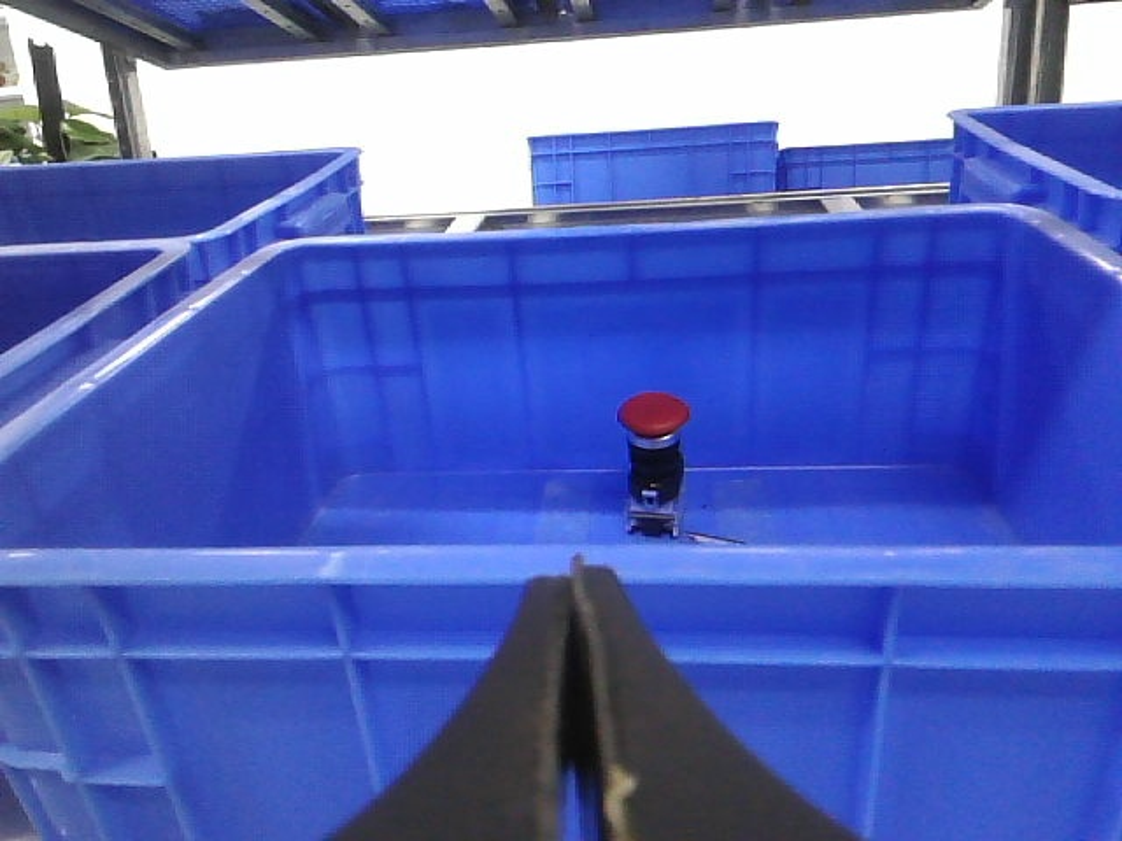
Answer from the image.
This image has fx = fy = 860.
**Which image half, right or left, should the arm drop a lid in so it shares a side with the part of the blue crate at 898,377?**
right

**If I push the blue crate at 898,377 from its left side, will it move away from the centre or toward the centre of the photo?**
away from the centre

